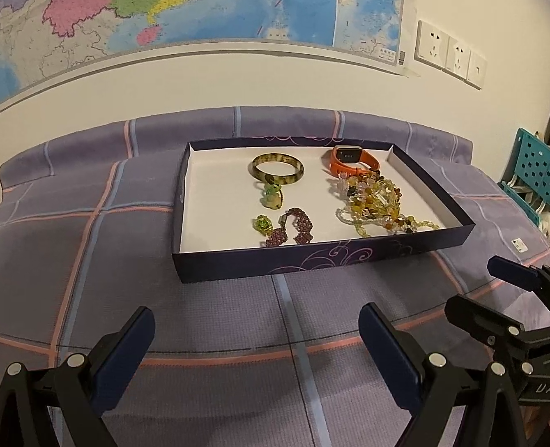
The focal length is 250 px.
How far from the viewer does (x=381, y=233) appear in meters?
0.232

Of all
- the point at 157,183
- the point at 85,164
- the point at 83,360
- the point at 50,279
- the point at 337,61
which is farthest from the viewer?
the point at 337,61

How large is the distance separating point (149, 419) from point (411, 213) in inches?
12.20

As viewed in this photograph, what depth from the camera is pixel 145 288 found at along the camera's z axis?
164mm

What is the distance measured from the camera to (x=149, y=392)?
4.28 inches

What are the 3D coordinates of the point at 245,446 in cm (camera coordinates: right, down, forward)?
(-1.3, 11.8, 9.4)

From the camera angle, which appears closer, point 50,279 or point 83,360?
point 83,360

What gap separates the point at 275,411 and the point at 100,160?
1.335ft

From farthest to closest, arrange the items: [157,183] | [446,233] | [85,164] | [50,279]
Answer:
[85,164], [157,183], [446,233], [50,279]

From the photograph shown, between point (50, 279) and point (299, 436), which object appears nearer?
point (299, 436)

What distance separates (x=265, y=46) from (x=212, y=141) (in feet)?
0.585

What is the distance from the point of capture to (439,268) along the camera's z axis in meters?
0.205

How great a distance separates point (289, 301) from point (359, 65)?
40.1cm

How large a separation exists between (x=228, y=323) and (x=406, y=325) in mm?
130

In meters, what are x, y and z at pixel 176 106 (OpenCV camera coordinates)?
(-0.149, -0.186, 0.342)

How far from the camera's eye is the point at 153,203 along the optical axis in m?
0.236

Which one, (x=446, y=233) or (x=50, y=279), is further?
(x=446, y=233)

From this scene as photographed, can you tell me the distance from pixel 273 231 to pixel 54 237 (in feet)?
0.736

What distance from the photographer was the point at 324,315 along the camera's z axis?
0.540 feet

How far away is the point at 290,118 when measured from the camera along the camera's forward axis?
37.7 cm

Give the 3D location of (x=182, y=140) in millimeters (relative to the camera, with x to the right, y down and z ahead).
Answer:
(-139, -129, 351)

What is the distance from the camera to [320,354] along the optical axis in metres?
0.142

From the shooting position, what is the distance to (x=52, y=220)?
0.655ft
